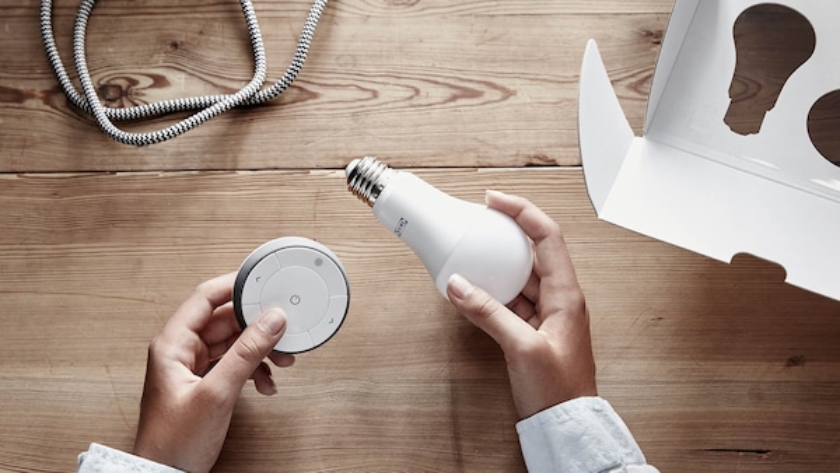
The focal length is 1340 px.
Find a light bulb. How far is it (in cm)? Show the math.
Location: (445, 230)
Endpoints: (347, 168), (527, 280)
Apparent size = √((527 - 347)² + (280 - 168)²) = 212 px
Actual size ≈ 11.6 cm
Distance from the camera = focal length · actual size / apparent size = 1340 · 11.6 / 212 = 73.3 cm
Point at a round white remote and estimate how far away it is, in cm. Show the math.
Location: (294, 290)
Endpoints: (245, 259), (342, 322)
Apparent size = √((342 - 245)² + (322 - 259)²) = 116 px
Actual size ≈ 6.5 cm
Distance from the camera = focal length · actual size / apparent size = 1340 · 6.5 / 116 = 75.1 cm
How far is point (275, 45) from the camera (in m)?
0.838
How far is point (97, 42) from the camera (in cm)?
83.9
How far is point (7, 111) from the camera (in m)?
0.834
